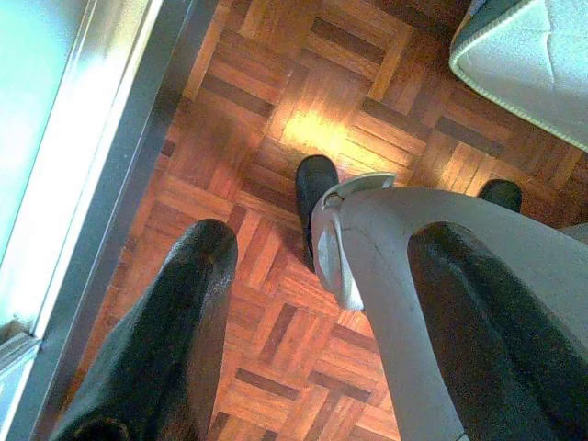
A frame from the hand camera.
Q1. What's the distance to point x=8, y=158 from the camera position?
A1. 40.1 cm, roughly.

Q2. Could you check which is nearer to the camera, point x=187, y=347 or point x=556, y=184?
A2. Point x=187, y=347 is closer to the camera.

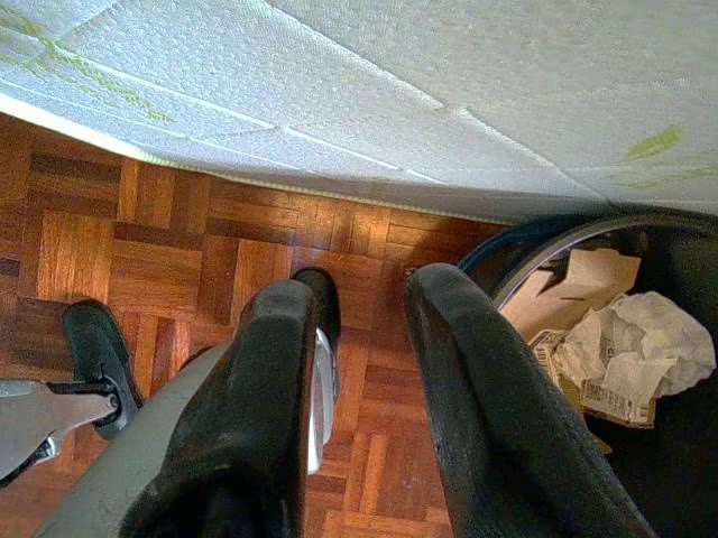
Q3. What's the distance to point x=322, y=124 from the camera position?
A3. 24.6 cm, roughly.

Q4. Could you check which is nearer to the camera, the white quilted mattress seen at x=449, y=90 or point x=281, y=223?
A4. The white quilted mattress seen at x=449, y=90 is closer to the camera.

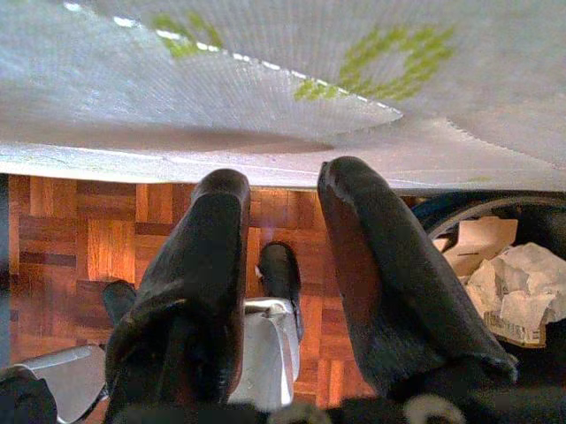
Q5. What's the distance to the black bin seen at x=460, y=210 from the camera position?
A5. 39.3 cm, roughly.

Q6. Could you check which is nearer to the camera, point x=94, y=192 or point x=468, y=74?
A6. Point x=468, y=74 is closer to the camera.

